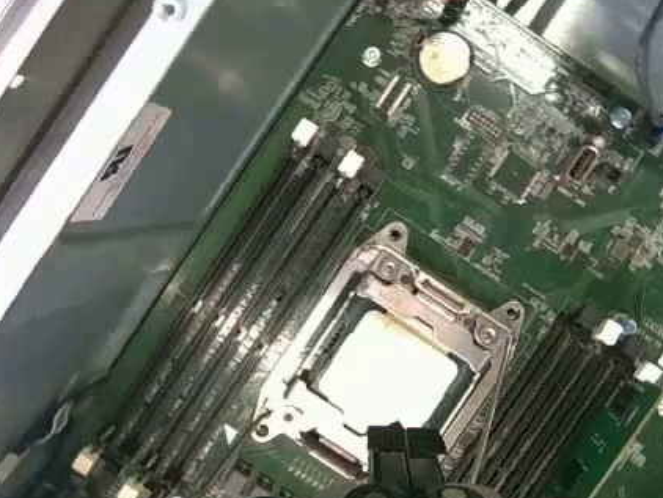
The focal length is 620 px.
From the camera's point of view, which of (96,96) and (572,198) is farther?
(572,198)

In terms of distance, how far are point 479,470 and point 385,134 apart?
0.14m

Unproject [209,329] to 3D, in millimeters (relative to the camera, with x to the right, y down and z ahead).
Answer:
(-48, 32, 252)

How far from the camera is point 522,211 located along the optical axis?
0.24m

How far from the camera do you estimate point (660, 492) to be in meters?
0.25

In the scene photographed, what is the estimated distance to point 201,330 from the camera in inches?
9.83

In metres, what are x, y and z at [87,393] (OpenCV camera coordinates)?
(-0.097, 0.057, 0.255)

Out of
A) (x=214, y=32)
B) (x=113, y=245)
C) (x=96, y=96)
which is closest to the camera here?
(x=96, y=96)

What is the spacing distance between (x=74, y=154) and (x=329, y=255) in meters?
0.15

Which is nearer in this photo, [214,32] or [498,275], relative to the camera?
[214,32]

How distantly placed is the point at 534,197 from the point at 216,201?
126mm

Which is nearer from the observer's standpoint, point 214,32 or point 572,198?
point 214,32

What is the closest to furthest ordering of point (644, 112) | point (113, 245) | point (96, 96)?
point (96, 96) → point (113, 245) → point (644, 112)

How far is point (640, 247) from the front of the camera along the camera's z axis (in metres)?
0.24

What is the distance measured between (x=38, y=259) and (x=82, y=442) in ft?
0.60

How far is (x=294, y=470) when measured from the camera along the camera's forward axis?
0.26 metres

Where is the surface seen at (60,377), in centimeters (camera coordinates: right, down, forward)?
(-9.2, 4.3, 21.8)

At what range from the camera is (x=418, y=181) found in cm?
24.5

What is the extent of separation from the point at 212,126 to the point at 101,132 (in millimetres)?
85

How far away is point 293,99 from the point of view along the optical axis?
9.66 inches

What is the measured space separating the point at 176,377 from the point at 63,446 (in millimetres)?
56

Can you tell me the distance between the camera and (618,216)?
0.796 ft

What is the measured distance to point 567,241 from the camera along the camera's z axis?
0.802 feet
